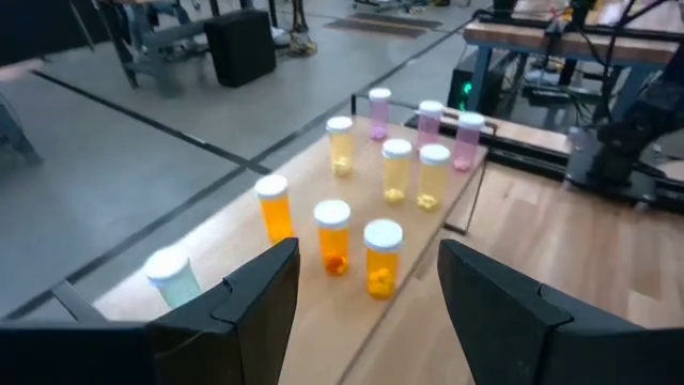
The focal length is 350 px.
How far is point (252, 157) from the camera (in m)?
2.220
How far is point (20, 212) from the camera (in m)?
1.886
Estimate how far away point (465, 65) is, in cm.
194.5
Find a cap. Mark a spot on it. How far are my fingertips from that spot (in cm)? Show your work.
Where the fingertips would meet: at (376, 255), depth ≈ 11.0 cm
Cap: at (331, 210), depth ≈ 25.4 cm
Forward = object depth - fingertip depth = 25.4 - 11.0 = 14.4 cm
Right of the fingertips ≈ -1.9 cm
Down from the fingertips ≈ -0.8 cm
Total distance = √(forward² + right² + down²) = √(14.4² + (-1.9)² + (-0.8)²) = 14.5 cm
